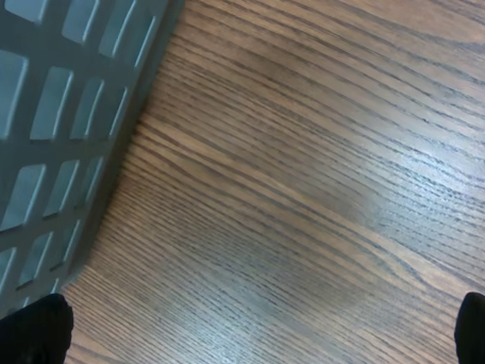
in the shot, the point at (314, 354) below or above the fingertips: Below.
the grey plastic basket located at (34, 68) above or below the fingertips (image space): Above.
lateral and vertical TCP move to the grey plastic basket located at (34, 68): Left: 6.9 centimeters / up: 6.0 centimeters.
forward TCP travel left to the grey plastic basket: 4.4 centimeters.
